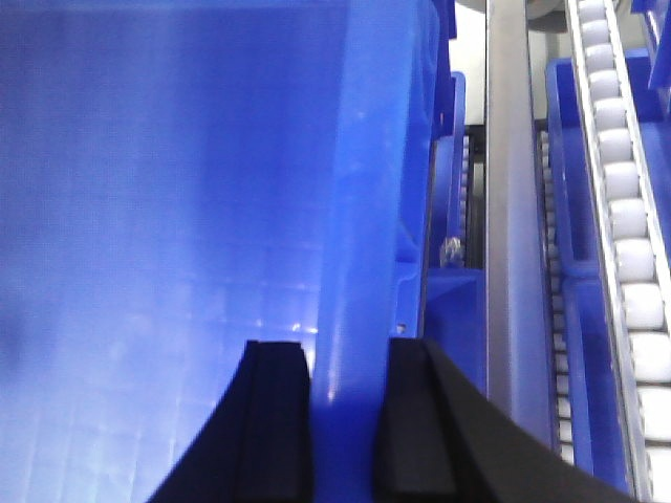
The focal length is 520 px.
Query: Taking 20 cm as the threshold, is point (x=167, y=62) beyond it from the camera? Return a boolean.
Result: True
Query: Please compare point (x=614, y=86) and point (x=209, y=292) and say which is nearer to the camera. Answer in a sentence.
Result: Between point (x=614, y=86) and point (x=209, y=292), the one more in the foreground is point (x=209, y=292).
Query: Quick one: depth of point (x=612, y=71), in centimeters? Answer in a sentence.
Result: As far as I can tell, point (x=612, y=71) is 46.0 cm from the camera.
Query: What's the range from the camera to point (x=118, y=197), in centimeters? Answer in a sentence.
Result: Point (x=118, y=197) is at a depth of 30.4 cm.
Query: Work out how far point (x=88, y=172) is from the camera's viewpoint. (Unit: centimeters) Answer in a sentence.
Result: Point (x=88, y=172) appears at a camera distance of 31.0 cm.
